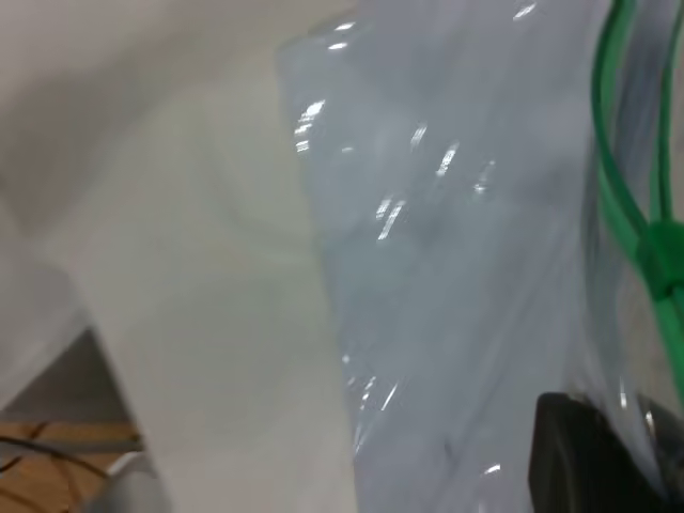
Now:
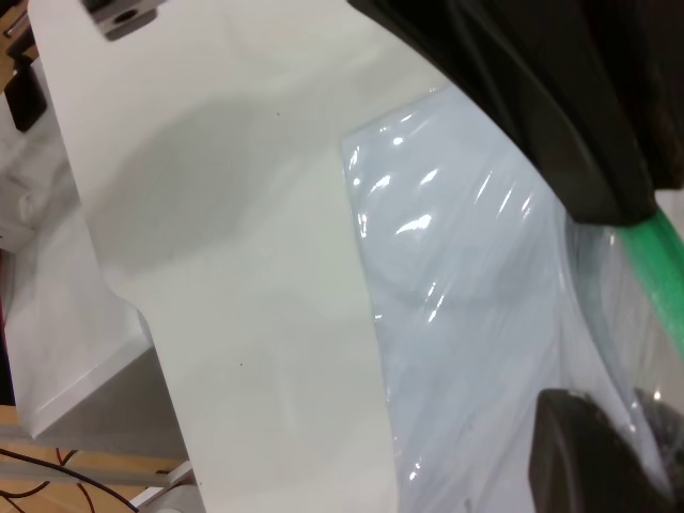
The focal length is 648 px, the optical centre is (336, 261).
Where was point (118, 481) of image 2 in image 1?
[91, 450]
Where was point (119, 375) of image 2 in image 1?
[76, 344]
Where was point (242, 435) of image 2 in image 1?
[186, 385]
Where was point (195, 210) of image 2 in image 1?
[117, 158]
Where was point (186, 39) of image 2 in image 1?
out of view
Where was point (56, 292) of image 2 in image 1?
[1, 265]
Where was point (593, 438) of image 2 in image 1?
on the gripper
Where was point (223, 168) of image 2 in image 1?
[143, 111]
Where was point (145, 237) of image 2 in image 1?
[69, 193]
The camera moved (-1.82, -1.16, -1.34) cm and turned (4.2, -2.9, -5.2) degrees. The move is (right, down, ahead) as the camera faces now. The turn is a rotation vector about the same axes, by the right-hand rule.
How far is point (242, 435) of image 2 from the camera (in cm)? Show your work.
Same point in image 1: (186, 385)
Lens distortion: small
Without the rotation = (186, 385) rotated by (-4.2, 2.9, 5.2) degrees = (205, 421)
Parallax in x = 205 − 242 = -37 px
Pixels from centre = 205 − 336 = -131 px
Depth = (focal length × move right − pixels from centre × move ahead) / parallax = (648 × (-1.82) − (-131) × (-1.34)) / (-37) = (-1179.36 − 175.54) / (-37) = -1354.9 / (-37) = 36.6 cm
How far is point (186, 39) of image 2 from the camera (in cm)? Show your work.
Same point in image 1: out of view, so can't triangulate
Depth by eye ≈ 52.6 cm
